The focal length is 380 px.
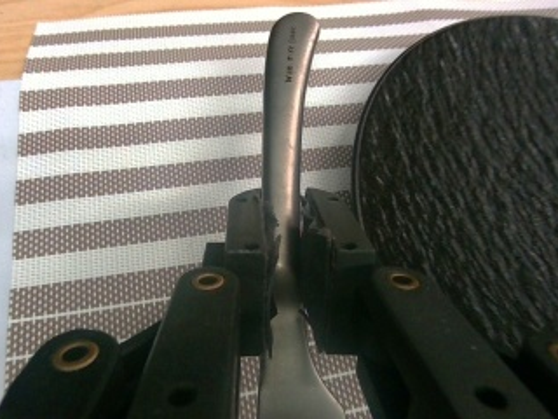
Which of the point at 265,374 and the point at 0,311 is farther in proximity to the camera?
the point at 0,311

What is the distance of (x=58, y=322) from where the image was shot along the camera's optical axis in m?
0.131

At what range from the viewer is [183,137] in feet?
0.550

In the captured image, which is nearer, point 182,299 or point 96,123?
point 182,299

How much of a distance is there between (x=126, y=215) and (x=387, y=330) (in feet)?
0.390

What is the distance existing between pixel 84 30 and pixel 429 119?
17.9 cm

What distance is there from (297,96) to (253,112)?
0.072 m

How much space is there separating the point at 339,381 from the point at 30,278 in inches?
4.71

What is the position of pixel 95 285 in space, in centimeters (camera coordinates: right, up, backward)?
(-7.0, -2.9, -13.7)

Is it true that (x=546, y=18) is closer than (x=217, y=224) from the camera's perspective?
No

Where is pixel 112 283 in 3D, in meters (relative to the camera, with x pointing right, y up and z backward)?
(-0.064, -0.028, -0.139)

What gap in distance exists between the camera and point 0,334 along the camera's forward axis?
0.412 feet

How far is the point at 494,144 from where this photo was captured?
0.180 meters

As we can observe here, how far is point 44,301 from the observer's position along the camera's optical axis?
0.132 m

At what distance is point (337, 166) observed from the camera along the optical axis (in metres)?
0.175

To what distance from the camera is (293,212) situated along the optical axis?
0.318 ft

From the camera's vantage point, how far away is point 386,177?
0.506 feet

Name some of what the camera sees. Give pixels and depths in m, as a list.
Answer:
- dull grey metal utensil (288, 149): 0.102 m
- striped placemat (140, 164): 0.159 m
- black plate (489, 175): 0.174 m
